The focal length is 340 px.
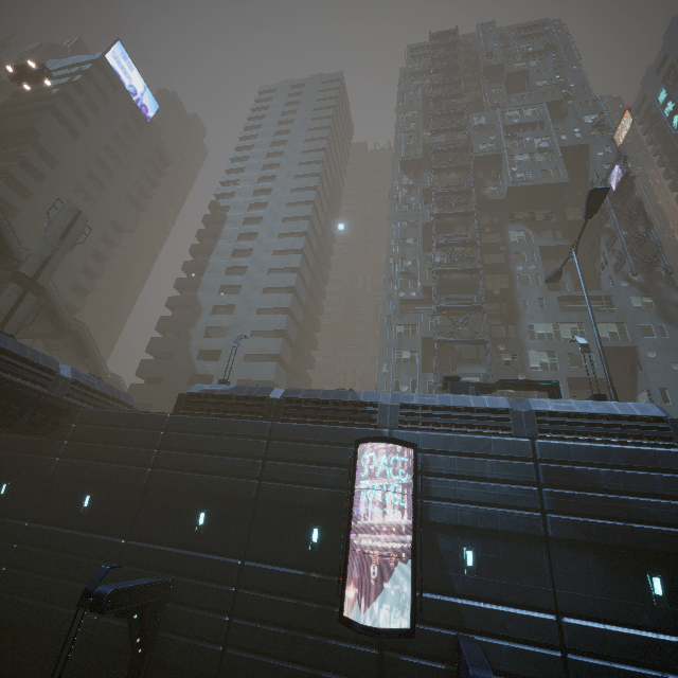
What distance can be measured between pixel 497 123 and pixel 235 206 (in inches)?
1448

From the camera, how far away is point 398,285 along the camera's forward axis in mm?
37375

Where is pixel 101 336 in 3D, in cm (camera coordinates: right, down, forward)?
(-4964, -55, 7075)

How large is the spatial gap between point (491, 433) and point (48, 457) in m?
23.5

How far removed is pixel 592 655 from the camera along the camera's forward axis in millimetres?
11141

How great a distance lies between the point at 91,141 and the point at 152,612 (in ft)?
194

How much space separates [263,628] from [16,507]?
49.6 feet

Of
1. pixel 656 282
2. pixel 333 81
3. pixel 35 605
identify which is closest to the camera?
pixel 35 605

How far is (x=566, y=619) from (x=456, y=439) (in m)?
6.69

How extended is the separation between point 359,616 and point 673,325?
34685 millimetres

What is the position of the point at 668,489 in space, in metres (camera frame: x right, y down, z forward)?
(12.31, 5.63, 12.65)

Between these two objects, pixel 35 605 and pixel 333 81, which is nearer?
pixel 35 605

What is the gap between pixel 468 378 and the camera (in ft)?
96.0

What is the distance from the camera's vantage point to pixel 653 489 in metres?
12.8

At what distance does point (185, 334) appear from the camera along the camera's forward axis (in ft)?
131

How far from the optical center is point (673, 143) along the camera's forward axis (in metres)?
52.5

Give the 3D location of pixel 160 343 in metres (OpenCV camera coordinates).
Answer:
(-21.08, 0.56, 40.03)

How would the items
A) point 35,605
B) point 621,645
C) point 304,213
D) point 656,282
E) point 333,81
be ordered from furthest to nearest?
1. point 333,81
2. point 304,213
3. point 656,282
4. point 35,605
5. point 621,645

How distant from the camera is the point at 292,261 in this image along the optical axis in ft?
139

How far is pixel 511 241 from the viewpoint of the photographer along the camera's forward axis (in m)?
37.1

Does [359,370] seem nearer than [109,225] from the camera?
No

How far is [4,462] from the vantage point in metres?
19.2
